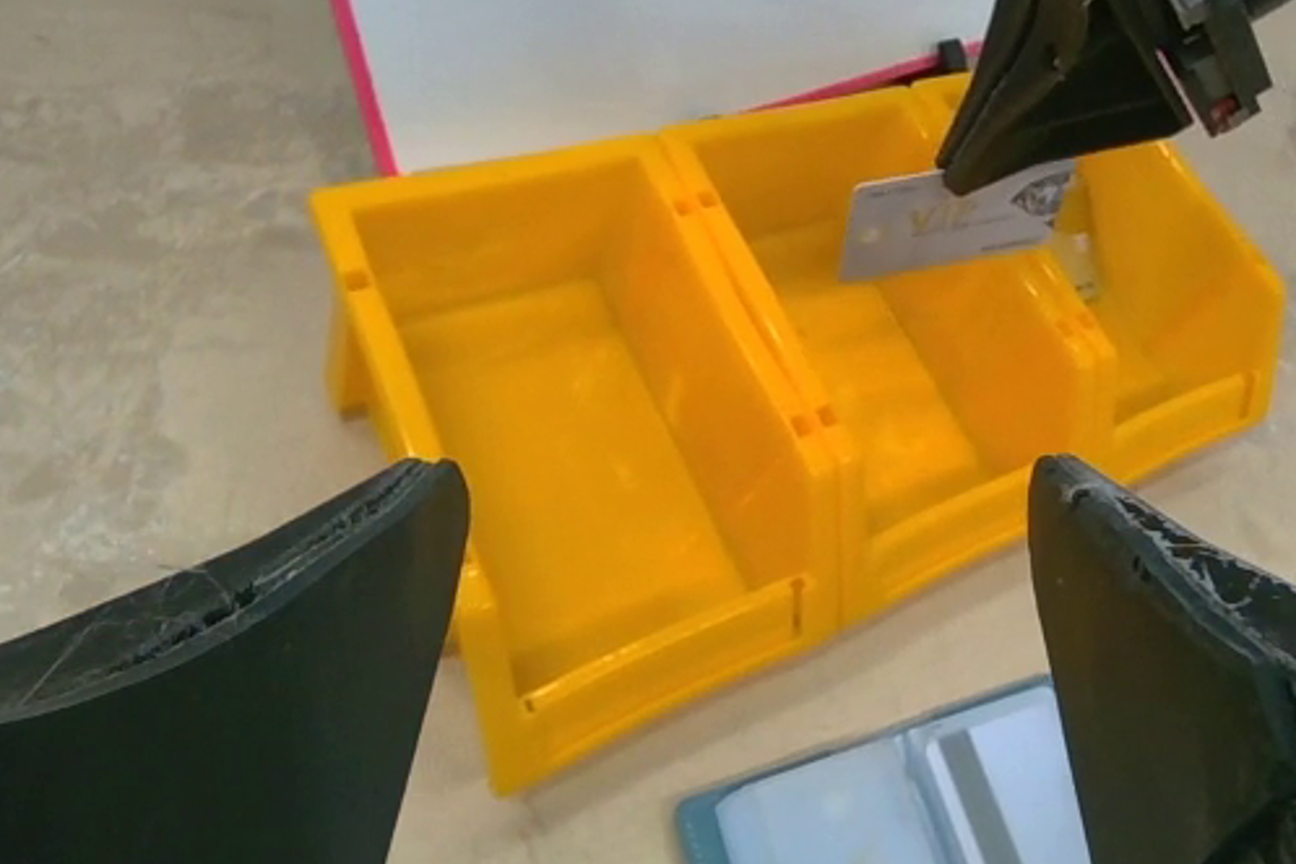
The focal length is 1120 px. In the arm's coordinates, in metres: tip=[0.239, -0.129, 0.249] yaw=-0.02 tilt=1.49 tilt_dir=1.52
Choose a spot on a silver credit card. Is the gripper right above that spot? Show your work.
Silver credit card: at (917, 227)
Going straight down, the gripper lands at: (505, 845)
Offset right in the image ≈ 0.101 m
Offset up in the image ≈ 0.188 m
Image right, in the arm's axes = (cos(yaw), sin(yaw)) = (cos(-0.02), sin(-0.02)) = (1.000, -0.020)
Image up, in the arm's axes = (-sin(yaw), cos(yaw)) = (0.020, 1.000)
Move = offset right × image right + offset up × image up = 0.101 × (1.000, -0.020) + 0.188 × (0.020, 1.000) = (0.105, 0.186) m
Goal = tip + move = (0.239, -0.129) + (0.105, 0.186) = (0.344, 0.057) m
Length of the move = √(0.105² + 0.186²) = 0.214 m
Lined up (within 0.02 m)? 0.214 ≥ 0.02, so no
